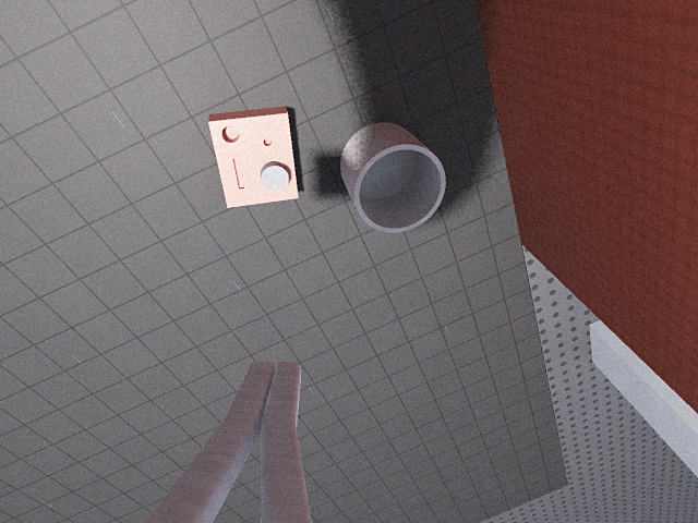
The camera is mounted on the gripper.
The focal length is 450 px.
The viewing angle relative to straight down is 35°.
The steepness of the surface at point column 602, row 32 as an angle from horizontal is 90°.
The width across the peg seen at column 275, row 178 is 0.02 m.
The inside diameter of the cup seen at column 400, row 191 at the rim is 0.07 m.
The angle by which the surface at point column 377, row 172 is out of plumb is 90°.
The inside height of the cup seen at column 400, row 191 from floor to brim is 0.06 m.
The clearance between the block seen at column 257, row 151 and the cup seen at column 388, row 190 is 0.04 m.
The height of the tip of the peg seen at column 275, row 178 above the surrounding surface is 0.01 m.
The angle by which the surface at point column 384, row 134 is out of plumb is 1°.
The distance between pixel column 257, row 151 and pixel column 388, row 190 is 0.13 m.
